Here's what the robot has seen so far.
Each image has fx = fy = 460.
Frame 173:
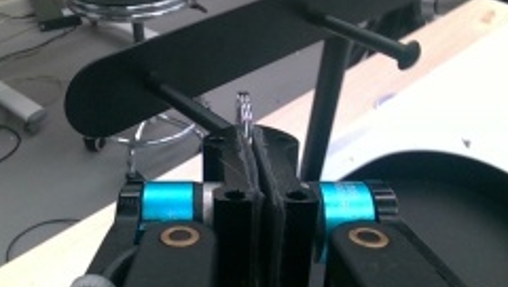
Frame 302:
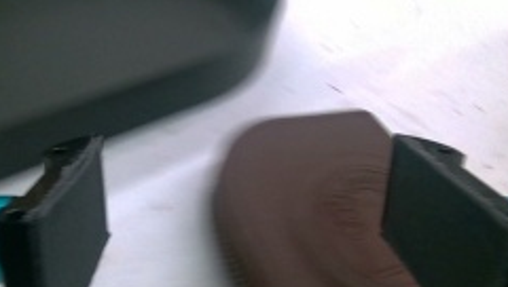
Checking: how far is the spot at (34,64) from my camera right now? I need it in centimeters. 21.7
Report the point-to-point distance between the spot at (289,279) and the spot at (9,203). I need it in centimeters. 10.4
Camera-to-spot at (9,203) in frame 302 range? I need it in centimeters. 7.2
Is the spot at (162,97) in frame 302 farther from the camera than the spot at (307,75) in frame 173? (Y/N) N
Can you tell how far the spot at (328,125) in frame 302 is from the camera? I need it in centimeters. 21.3
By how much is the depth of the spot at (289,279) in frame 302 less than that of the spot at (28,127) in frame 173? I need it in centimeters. 120.9
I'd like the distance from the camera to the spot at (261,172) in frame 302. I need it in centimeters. 18.5
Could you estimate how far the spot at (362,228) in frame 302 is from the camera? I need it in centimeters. 17.5
